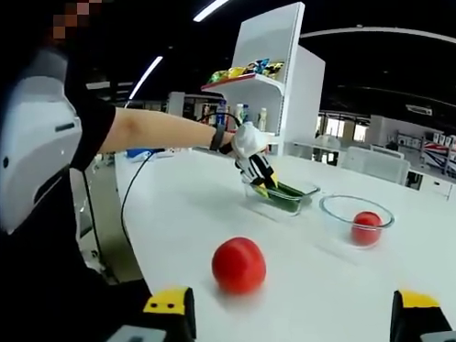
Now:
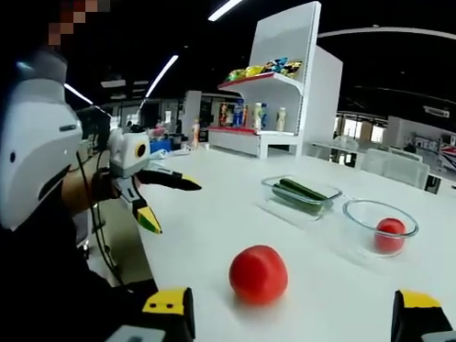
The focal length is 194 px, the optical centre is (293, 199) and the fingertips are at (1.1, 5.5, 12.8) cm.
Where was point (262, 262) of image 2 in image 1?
[242, 253]
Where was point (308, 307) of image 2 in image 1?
[286, 296]
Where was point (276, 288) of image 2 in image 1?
[255, 278]
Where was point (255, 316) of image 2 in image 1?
[236, 304]
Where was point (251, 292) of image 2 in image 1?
[232, 281]
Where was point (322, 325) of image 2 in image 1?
[300, 312]
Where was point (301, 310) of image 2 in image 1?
[279, 298]
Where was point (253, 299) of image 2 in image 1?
[234, 288]
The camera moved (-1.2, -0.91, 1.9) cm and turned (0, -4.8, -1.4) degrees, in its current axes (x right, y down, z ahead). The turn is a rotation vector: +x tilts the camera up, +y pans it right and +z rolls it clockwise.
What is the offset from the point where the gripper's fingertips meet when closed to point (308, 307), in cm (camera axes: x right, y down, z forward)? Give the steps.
In image 1: (286, 296)
Lens distortion: too large to triangulate
Depth by eye ≈ 22.7 cm
Right of the camera ≈ 2.0 cm
Down from the camera ≈ 14.3 cm
Offset = (right, down, depth) - fingertips = (2.0, 14.3, 22.7) - (1.1, 5.5, 12.8) = (0.9, 8.8, 9.9) cm
Would the fingertips close on that exact spot? no
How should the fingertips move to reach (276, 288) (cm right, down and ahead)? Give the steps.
In image 1: (255, 278)
Lens distortion: too large to triangulate
Depth by eye ≈ 20.8 cm
Right of the camera ≈ -1.9 cm
Down from the camera ≈ 10.4 cm
Offset = (right, down, depth) - fingertips = (-1.9, 10.4, 20.8) - (1.1, 5.5, 12.8) = (-3.0, 4.9, 8.0) cm
Would the fingertips close on that exact spot? no
